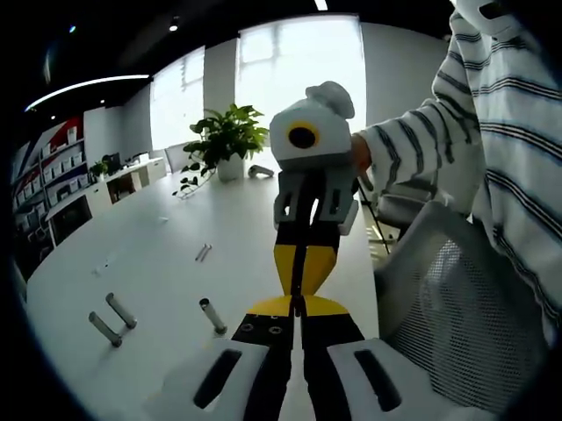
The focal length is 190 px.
Q1. Which is further off, the spot at pixel (385,202) or the spot at pixel (205,232)?
A) the spot at pixel (205,232)
B) the spot at pixel (385,202)
A1. B)

Q2. How far does the camera sit from the spot at pixel (363,88)?
A) 820.2 cm
B) 1761.3 cm
C) 381.9 cm
D) 177.9 cm
A2. D)

Q3. Depth reading at the spot at pixel (292,169)?
A) 37.2 cm
B) 18.8 cm
A3. B)

Q4. How much greater is the camera distance to the spot at pixel (407,257) than to the spot at pixel (318,139)?
A) 1.9 cm
B) 3.2 cm
C) 5.5 cm
D) 9.4 cm
A4. D)

Q5. In three-dimensional space, how far apart are the spot at pixel (407,257) and the spot at pixel (385,202)?
A) 41.6 cm
B) 114.2 cm
C) 68.9 cm
A5. B)

